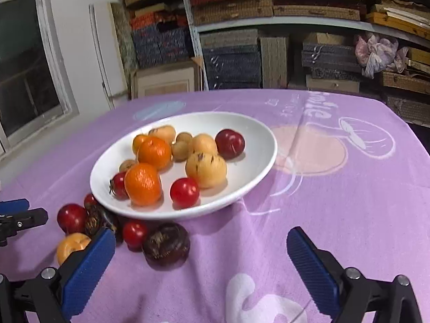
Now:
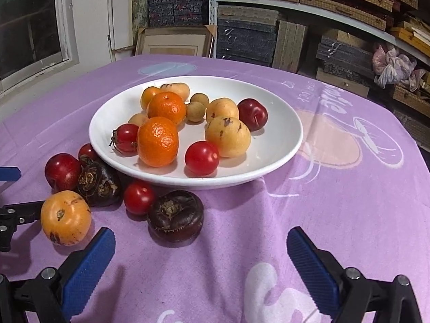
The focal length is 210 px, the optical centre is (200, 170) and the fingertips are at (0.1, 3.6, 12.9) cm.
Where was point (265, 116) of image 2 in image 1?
[242, 142]
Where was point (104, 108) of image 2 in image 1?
[101, 159]
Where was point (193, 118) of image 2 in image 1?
[179, 156]
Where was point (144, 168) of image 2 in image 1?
[137, 208]
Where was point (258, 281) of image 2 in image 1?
[237, 290]
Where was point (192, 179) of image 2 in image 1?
[176, 212]
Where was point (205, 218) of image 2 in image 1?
[191, 242]
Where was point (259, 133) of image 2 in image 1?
[240, 158]
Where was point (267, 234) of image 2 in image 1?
[244, 248]
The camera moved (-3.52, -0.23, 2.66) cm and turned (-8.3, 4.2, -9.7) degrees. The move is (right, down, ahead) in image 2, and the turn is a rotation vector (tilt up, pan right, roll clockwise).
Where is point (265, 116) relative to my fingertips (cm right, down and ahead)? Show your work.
Same point in image 1: (242, 142)
Lens distortion: too large to triangulate
Estimated depth: about 24.0 cm
Right of the camera: about 7.9 cm
Down from the camera: about -6.6 cm
Offset = (right, down, depth) - fingertips = (7.9, -6.6, 24.0) - (0.1, 3.6, 12.9) = (7.8, -10.2, 11.1) cm
Between the fingers? no
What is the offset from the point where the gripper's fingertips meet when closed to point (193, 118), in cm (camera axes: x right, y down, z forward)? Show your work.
Same point in image 1: (179, 156)
Lens distortion: small
Corrected for the turn = (179, 156) rotated by (8.3, -4.2, 9.7) degrees = (168, 120)
Parallax in x = 168 - 193 = -25 px
Pixels from centre = 168 - 200 = -32 px
Depth = (focal length * move right - pixels from centre * move ahead) / parallax = (210 * (-3.52) - (-32) * 2.66) / (-25) = (-739.2 - (-85.12)) / (-25) = -654.08 / (-25) = 26.2 cm
Right of the camera: about -0.9 cm
Down from the camera: about -6.7 cm
Offset = (right, down, depth) - fingertips = (-0.9, -6.7, 26.2) - (0.1, 3.6, 12.9) = (-1.0, -10.3, 13.3) cm
Between the fingers? no
